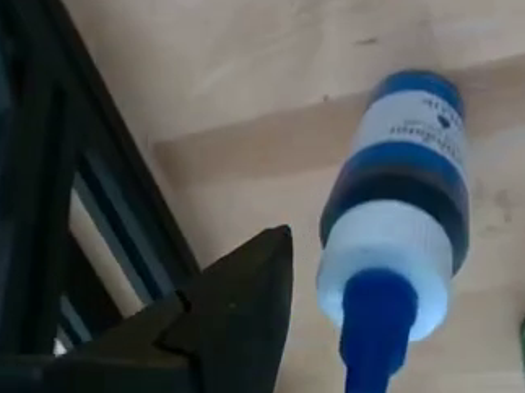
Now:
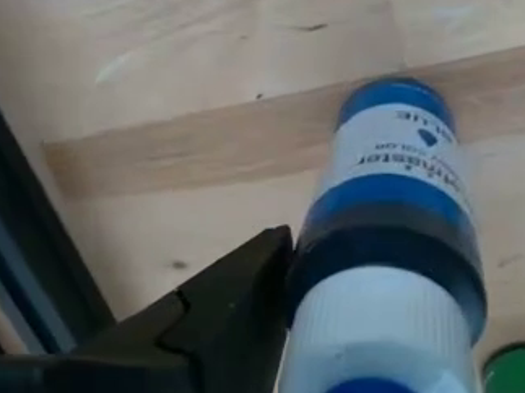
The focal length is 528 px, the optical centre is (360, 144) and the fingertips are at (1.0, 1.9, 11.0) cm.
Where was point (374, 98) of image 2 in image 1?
[401, 85]
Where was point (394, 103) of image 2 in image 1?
[417, 90]
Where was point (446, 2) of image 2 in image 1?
[473, 16]
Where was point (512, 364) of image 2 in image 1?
out of view
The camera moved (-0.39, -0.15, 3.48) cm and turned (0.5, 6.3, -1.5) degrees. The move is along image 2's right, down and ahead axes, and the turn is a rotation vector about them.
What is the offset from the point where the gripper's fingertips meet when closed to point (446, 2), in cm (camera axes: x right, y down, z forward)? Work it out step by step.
Match in image 1: (473, 16)
Lens distortion: small
With the camera's turn undone = (473, 16) rotated by (-0.5, -6.3, 1.5) degrees = (416, 25)
Shift in x = 416 - 446 = -30 px
Pixels from centre = 416 - 360 = 56 px
Depth = (focal length · move right - pixels from centre · move ahead) / shift = (528 · (-0.39) - 56 · 3.48) / (-30) = (-205.92 - 194.88) / (-30) = -400.8 / (-30) = 13.4 cm
Right of the camera = (x - centre x) · depth / focal length = (446 - 360) · 13.4 / 528 = 2.2 cm
Down from the camera = (y - centre y) · depth / focal length = (2 - 144) · 13.4 / 528 = -3.6 cm
Offset = (right, down, depth) - fingertips = (2.2, -3.6, 13.4) - (1.0, 1.9, 11.0) = (1.2, -5.5, 2.4) cm
Between the fingers? no
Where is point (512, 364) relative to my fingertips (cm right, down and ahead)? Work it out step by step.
Match in image 1: out of view, so can't triangulate
Depth ≈ 18.0 cm
Right of the camera = (x - centre x) · depth / focal length = (512 - 360) · 18.0 / 528 = 5.2 cm
Down from the camera = (y - centre y) · depth / focal length = (364 - 144) · 18.0 / 528 = 7.5 cm
Offset = (right, down, depth) - fingertips = (5.2, 7.5, 18.0) - (1.0, 1.9, 11.0) = (4.2, 5.6, 7.0) cm
Between the fingers? no
